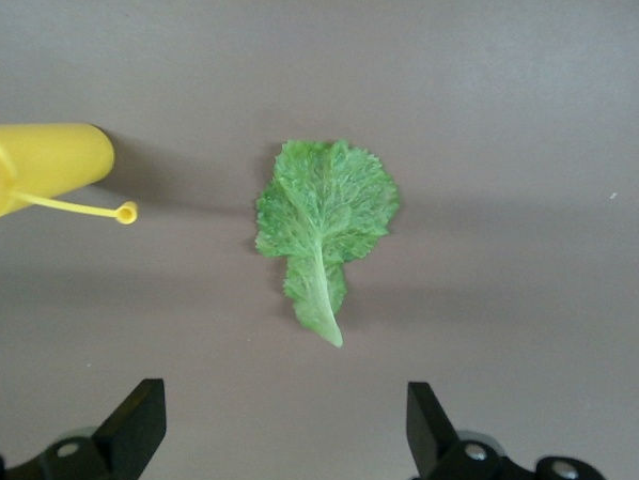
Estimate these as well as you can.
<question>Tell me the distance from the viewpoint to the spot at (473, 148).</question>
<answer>354 millimetres</answer>
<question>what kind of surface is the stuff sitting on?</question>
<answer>It's a plain, smooth grey-brown surface.</answer>
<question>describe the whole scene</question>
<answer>A green, ruffled lettuce-like leaf with a pale stem lies in the middle of a plain grey-brown surface. Part of a yellow cylindrical object with a thin yellow arm sticks in from the left edge. Two black gripper fingers show at the bottom corners.</answer>
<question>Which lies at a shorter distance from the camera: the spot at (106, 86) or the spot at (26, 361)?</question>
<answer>The spot at (106, 86)</answer>
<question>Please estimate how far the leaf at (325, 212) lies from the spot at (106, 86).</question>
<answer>197 millimetres</answer>
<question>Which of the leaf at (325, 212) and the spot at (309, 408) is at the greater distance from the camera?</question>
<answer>The spot at (309, 408)</answer>
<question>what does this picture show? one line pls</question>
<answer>A gripper's view of a green leaf lying on a plain surface, with part of a yellow object at the left edge.</answer>
